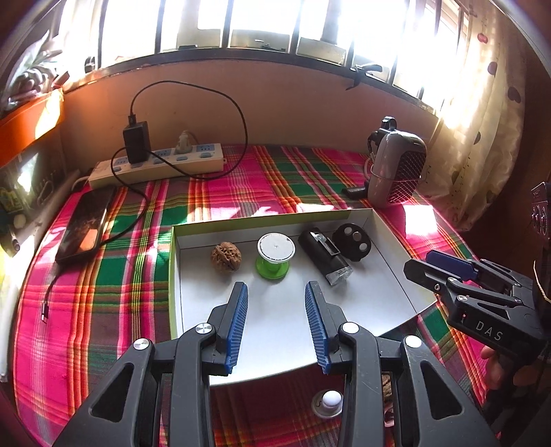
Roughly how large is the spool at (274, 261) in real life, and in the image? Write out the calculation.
True size ≈ 4.5 cm
Edges: (273, 279), (277, 233)
Apparent size = sqrt((277 - 273)^2 + (279 - 233)^2) = 46 px
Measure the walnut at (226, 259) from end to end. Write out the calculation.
True size ≈ 2.8 cm
Edges: (226, 241), (226, 272)
Apparent size = 272 - 241 = 31 px
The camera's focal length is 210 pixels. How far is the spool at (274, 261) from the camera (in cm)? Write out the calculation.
Distance = focal length * true size / apparent size = 210 * 4.5 / 46 = 20.5 cm
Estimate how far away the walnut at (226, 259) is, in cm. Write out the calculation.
Distance = focal length * true size / apparent size = 210 * 2.8 / 31 = 19.0 cm
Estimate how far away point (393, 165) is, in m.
0.264
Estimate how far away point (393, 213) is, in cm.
32.7
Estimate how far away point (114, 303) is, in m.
0.154
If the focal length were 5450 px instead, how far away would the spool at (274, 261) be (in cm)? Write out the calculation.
Distance = focal length * true size / apparent size = 5450 * 4.5 / 46 = 533.2 cm
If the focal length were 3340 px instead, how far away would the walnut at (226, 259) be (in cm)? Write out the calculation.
Distance = focal length * true size / apparent size = 3340 * 2.8 / 31 = 301.7 cm
